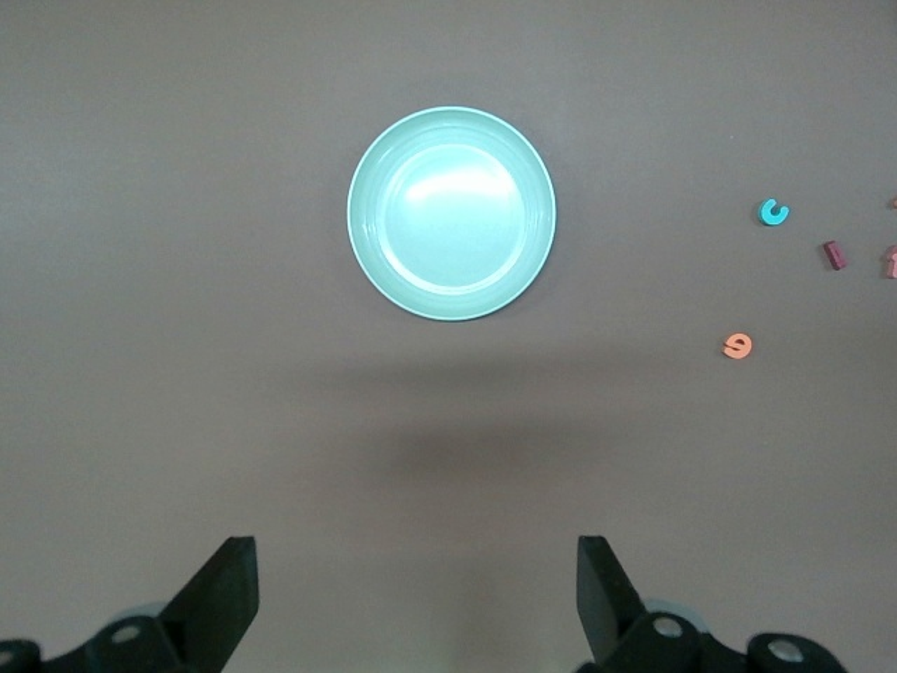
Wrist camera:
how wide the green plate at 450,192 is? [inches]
To fit around the green plate at 450,192, the fingers should spread 7.7 in.
